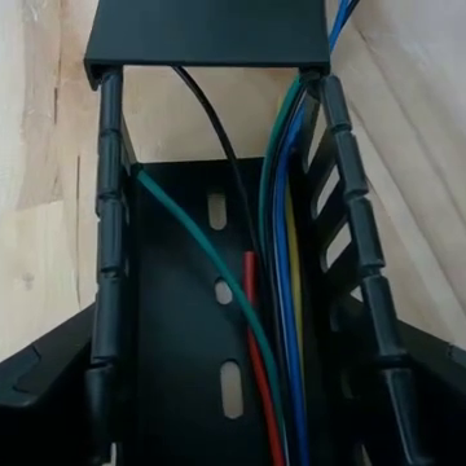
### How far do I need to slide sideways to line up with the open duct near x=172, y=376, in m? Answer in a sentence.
The side-to-side move that centers the gripper on the open duct near x=172, y=376 is 0.014 meters left.

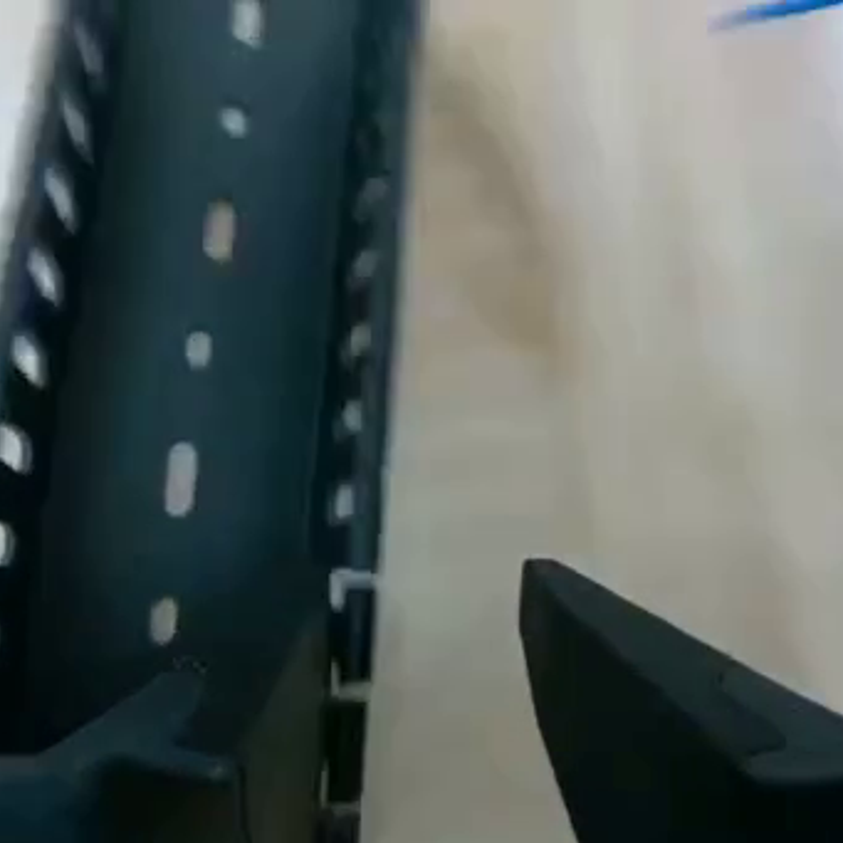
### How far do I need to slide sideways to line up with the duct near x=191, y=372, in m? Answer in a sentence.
The side-to-side move that centers the gripper on the duct near x=191, y=372 is 0.041 meters left.

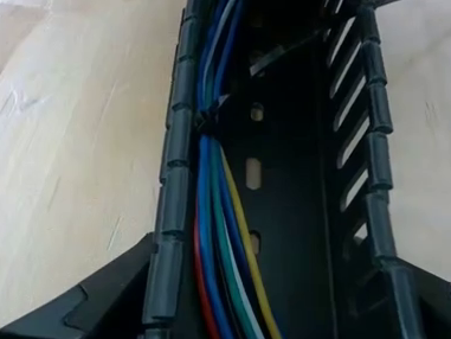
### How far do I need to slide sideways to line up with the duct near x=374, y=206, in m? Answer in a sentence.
The side-to-side move that centers the gripper on the duct near x=374, y=206 is 0.024 meters right.

